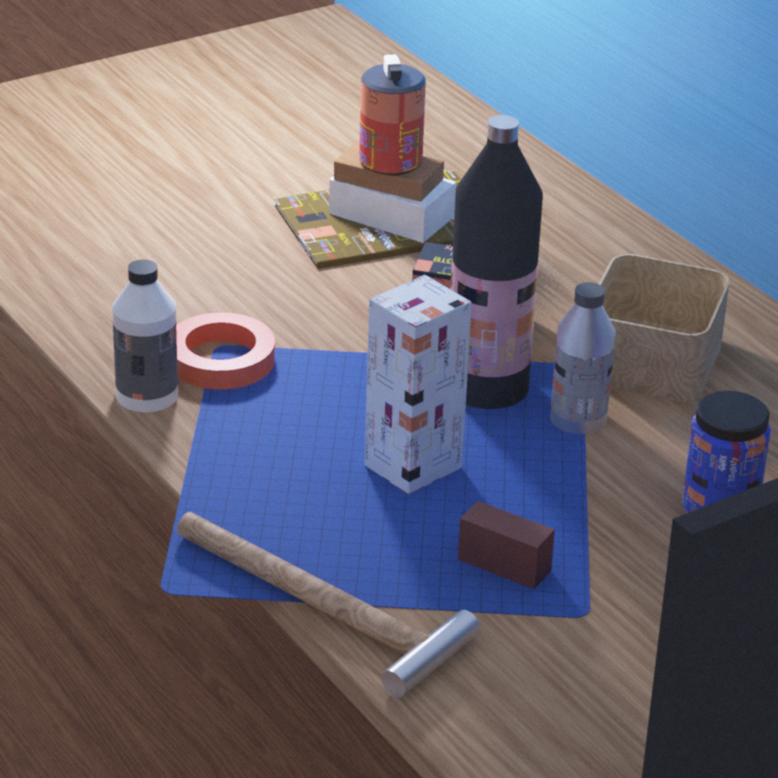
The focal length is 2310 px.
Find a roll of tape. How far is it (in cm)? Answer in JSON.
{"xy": [226, 369], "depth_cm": 241.1}
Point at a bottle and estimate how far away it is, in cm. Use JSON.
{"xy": [145, 341], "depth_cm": 233.8}
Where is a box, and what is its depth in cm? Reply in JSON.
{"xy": [416, 383], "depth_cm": 220.5}
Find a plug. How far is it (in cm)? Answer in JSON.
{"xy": [392, 68], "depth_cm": 260.8}
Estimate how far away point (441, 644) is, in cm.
204.7
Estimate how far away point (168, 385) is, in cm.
238.0
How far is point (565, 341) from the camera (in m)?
2.321
